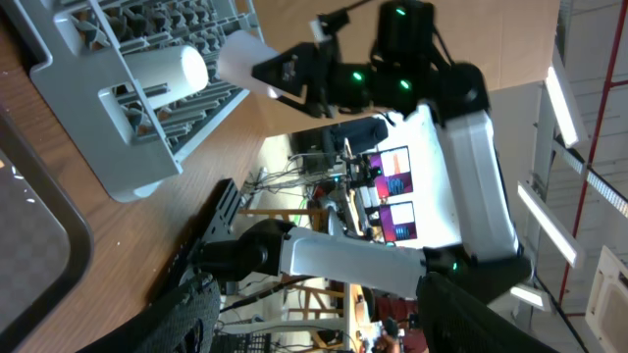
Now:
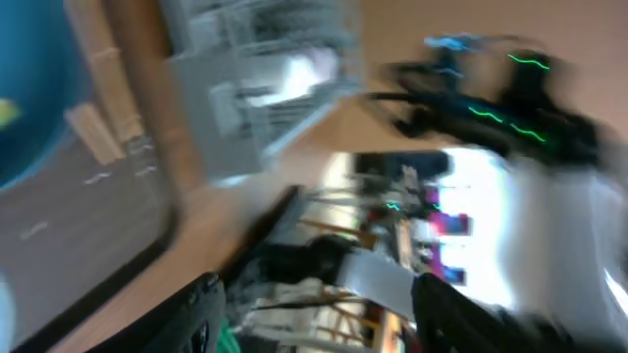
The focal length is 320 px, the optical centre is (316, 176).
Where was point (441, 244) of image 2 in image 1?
[389, 205]
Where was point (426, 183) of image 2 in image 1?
[365, 151]
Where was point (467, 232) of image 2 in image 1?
[412, 189]
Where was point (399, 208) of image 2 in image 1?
[344, 179]
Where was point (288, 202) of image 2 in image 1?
[220, 198]
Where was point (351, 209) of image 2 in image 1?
[299, 189]
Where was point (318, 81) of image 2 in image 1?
[223, 70]
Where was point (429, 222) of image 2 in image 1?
[375, 186]
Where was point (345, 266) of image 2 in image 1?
[286, 252]
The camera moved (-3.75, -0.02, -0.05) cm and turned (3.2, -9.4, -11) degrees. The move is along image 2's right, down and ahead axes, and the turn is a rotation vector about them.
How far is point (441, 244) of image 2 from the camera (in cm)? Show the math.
Match in image 1: (389, 205)
Lens distortion: small
With the camera's turn undone = (389, 205) rotated by (-3.2, 9.4, 11) degrees = (438, 245)
Disparity in x = 438 - 441 = -3 px, too small to triangulate
Estimated depth ~ 300.0 cm
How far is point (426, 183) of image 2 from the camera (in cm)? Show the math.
Match in image 1: (365, 151)
Lens distortion: small
With the camera's turn undone = (365, 151) rotated by (-3.2, 9.4, 11) degrees = (423, 184)
Disparity in x = 423 - 426 = -3 px, too small to triangulate
Estimated depth ~ 289.4 cm
